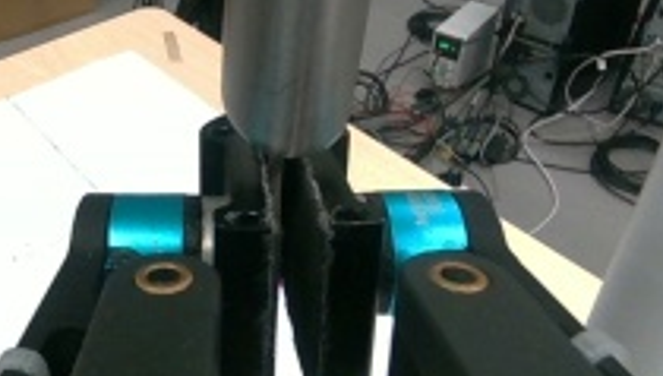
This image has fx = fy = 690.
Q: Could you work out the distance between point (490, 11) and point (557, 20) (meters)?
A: 0.240 m
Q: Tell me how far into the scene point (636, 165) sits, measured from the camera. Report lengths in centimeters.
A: 164.4 cm
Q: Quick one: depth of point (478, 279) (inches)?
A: 2.9 in
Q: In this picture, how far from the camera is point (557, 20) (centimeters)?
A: 161.8 cm
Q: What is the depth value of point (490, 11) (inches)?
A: 71.9 in
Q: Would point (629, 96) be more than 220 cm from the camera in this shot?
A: no
